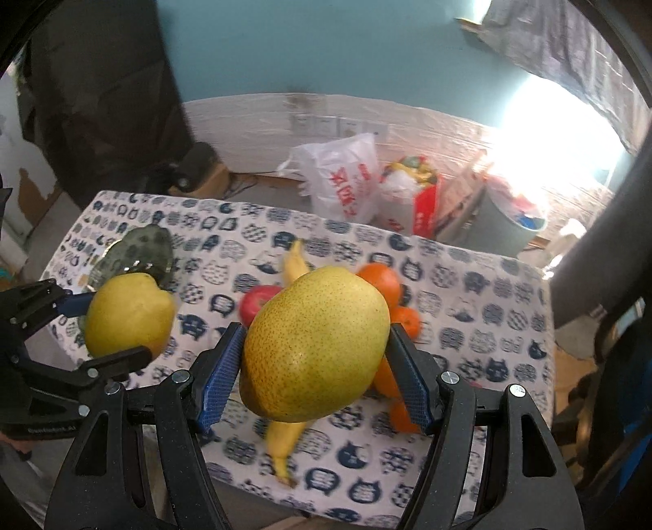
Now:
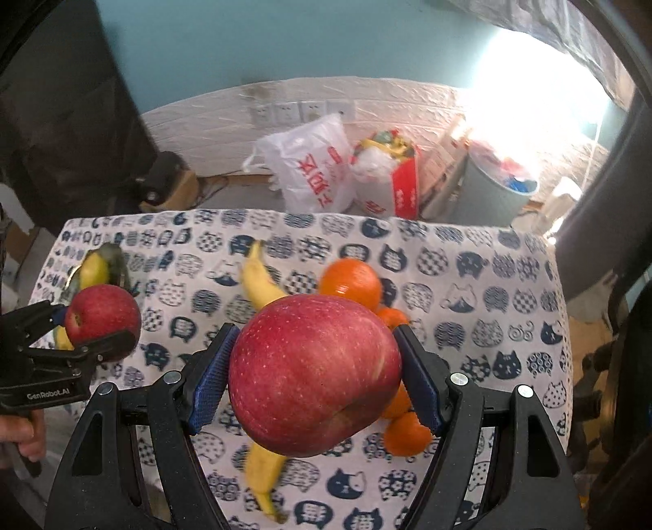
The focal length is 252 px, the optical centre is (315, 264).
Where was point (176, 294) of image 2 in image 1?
[219, 274]
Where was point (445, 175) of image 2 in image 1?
[462, 204]
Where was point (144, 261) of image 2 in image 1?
[185, 240]
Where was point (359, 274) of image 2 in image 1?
[384, 277]
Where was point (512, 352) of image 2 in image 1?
[502, 360]
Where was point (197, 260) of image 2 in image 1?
[241, 247]
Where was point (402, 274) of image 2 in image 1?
[418, 283]
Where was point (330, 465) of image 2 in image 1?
[341, 437]
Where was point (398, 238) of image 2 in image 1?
[418, 253]
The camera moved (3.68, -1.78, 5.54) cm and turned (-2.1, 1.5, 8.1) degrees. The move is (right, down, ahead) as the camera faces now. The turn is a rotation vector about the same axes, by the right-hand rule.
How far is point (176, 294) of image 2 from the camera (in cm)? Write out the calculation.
Same point in image 1: (219, 274)
Lens distortion: too large to triangulate
Estimated depth: about 30.3 cm
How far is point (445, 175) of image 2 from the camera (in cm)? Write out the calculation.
Same point in image 1: (462, 204)
Lens distortion: too large to triangulate
Estimated depth: about 64.7 cm
